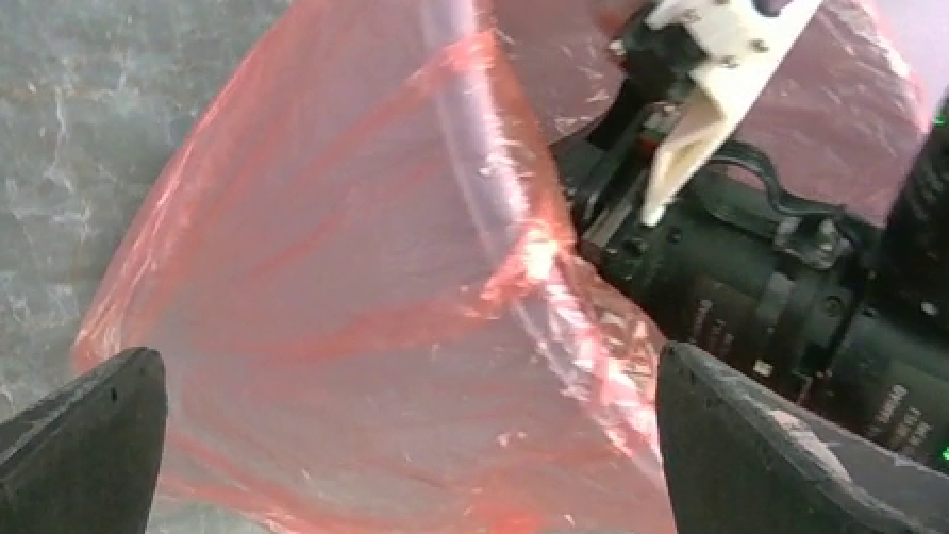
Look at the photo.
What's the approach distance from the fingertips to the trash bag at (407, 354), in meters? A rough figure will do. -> That'd be 0.04 m.
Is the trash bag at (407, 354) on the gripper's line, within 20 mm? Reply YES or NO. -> NO
